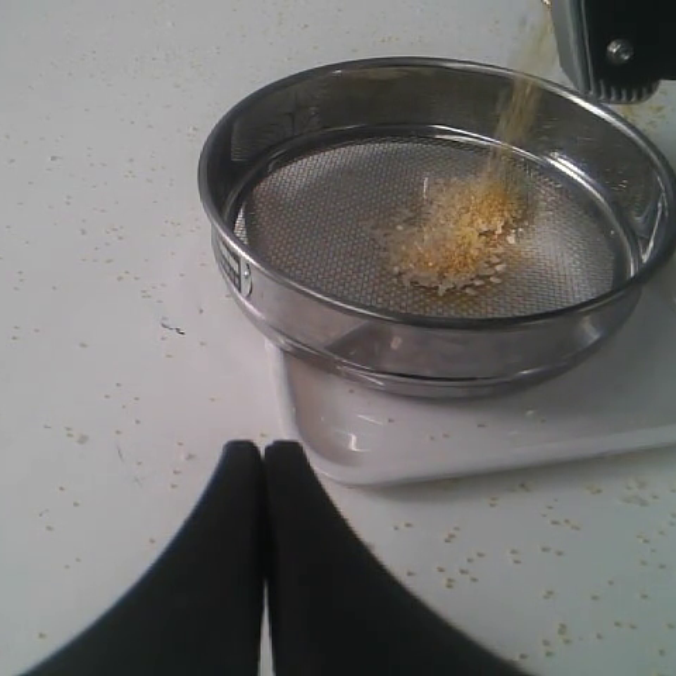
Measure the gap from the fingertips to the sieve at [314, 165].
around 29.3 cm
Measure the gap from the fingertips to the white tray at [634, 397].
around 22.5 cm
